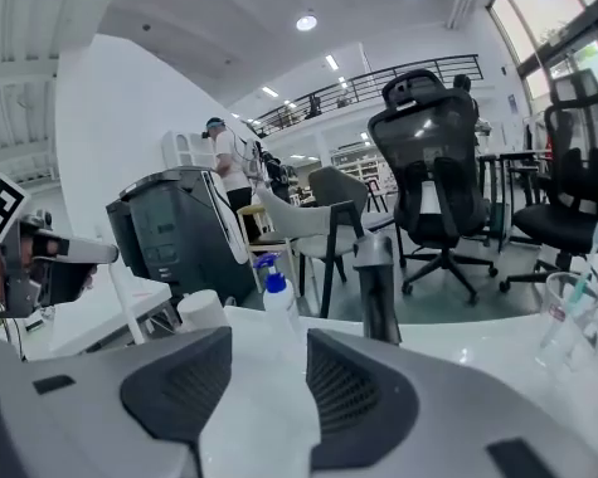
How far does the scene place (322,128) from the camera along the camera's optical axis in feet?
17.520

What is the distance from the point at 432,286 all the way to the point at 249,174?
1699 millimetres

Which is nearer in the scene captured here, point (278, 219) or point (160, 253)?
point (278, 219)

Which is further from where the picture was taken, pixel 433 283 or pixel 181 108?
pixel 181 108

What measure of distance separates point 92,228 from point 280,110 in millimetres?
6559

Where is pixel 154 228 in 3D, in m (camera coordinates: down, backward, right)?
(-0.068, -0.973, -0.895)

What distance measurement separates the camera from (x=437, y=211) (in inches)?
32.14

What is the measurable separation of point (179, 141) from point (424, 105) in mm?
2663

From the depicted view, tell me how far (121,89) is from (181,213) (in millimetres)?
2405

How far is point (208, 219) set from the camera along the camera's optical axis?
1.140 m

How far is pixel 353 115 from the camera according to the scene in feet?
16.247

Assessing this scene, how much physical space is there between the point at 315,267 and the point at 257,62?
6.218 m

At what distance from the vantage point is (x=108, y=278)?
0.861m

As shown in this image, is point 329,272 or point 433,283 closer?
point 329,272

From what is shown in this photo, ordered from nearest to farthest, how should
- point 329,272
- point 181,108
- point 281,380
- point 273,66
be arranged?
point 281,380 → point 329,272 → point 181,108 → point 273,66

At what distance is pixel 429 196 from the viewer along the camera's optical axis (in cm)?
83.0

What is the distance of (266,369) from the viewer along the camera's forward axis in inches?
10.11

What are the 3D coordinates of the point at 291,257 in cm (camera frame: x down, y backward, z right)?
(11.8, -121.9, -4.7)

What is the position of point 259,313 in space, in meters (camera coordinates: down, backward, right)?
(0.168, -0.399, -0.084)

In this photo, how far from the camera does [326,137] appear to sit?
18.350 feet

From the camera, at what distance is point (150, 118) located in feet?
6.027

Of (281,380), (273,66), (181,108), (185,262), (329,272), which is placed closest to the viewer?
(281,380)

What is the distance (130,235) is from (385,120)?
6.230ft
